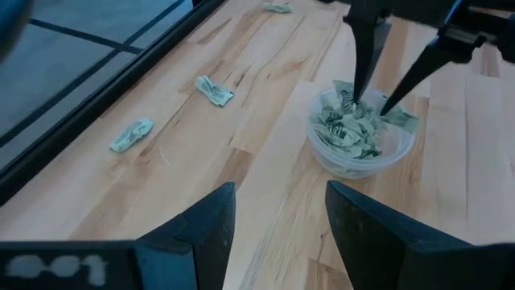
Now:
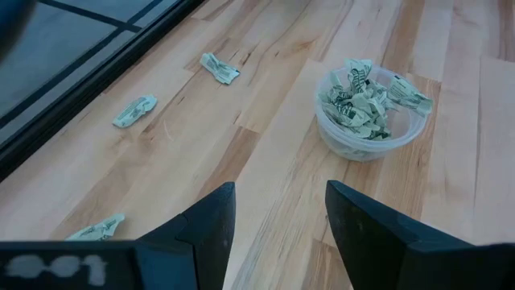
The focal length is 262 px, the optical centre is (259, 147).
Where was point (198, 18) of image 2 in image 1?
[193, 42]
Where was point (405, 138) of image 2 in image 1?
[395, 156]
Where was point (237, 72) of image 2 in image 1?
[231, 94]
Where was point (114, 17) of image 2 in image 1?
[110, 38]
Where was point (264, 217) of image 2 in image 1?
[260, 238]
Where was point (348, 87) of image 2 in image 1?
[337, 108]
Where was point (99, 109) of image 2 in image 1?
[95, 133]
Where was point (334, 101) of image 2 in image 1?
[325, 122]
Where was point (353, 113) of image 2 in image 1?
[344, 133]
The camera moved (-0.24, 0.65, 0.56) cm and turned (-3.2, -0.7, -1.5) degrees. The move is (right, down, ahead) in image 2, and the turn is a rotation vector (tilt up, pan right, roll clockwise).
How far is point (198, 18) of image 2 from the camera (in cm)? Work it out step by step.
Same point in image 1: (193, 42)
Lens distortion: small
Corrected for the turn = (193, 42) rotated by (3.2, 0.7, 1.5) degrees = (198, 23)
Shift in y = 23 - 18 = 5 px, too small to triangulate
Depth ≈ 43.5 cm
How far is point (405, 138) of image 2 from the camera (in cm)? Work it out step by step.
Same point in image 1: (395, 156)
Lens distortion: small
Corrected for the turn = (395, 156) rotated by (3.2, 0.7, 1.5) degrees = (399, 145)
Shift in y = 145 - 138 = 7 px, too small to triangulate
Depth ≈ 22.8 cm
